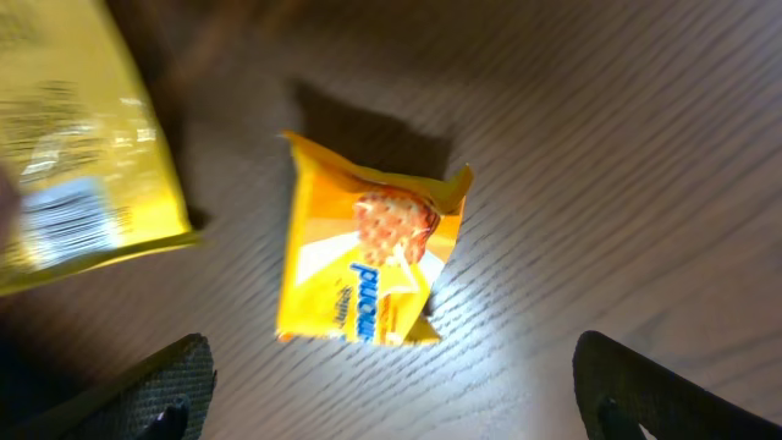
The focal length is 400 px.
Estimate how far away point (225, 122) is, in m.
0.131
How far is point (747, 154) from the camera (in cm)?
14.2
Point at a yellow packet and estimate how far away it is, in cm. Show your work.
Position in the image: (375, 220)
Edge pixels: (289, 236), (454, 245)
Size in the image = √((454 − 289)² + (245 − 236)²) = 165 px
Actual size ≈ 5.2 cm
Depth = focal length × actual size ÷ size in the image = 400 × 5.2 ÷ 165 = 12.6 cm
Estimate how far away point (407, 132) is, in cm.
13.5
